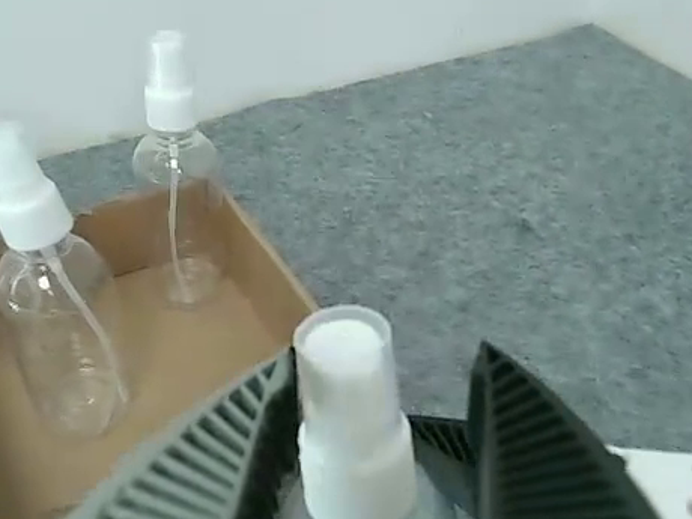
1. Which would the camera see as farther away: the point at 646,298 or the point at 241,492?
the point at 646,298
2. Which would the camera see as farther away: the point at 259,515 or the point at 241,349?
the point at 241,349
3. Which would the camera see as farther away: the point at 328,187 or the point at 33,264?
the point at 328,187
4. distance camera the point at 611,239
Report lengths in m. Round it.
0.52 m
